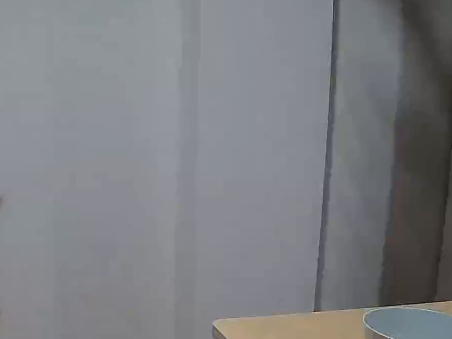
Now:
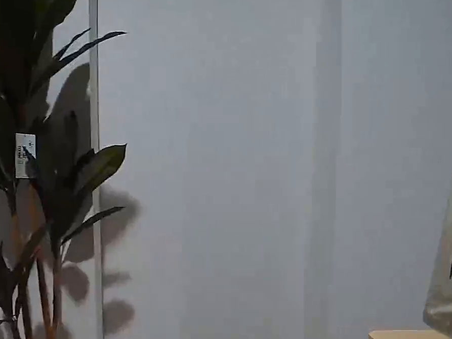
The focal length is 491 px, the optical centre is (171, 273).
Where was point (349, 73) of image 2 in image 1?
[207, 64]
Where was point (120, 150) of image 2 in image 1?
out of view
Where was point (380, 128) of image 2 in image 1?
[238, 119]
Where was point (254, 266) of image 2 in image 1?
[122, 257]
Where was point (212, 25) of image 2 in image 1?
[71, 10]
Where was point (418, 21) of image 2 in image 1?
[274, 14]
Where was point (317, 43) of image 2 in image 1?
[177, 33]
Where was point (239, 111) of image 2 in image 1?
[101, 100]
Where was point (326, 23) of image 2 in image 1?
[185, 13]
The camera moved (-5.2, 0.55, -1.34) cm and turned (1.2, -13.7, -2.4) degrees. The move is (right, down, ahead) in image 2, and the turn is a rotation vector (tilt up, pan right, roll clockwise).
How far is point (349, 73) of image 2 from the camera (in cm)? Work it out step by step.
Match in image 1: (207, 64)
Lens distortion: too large to triangulate
Depth by eye ≈ 153.0 cm
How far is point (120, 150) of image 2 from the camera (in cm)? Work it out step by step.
Match in image 1: out of view, so can't triangulate
Depth by eye ≈ 146.8 cm
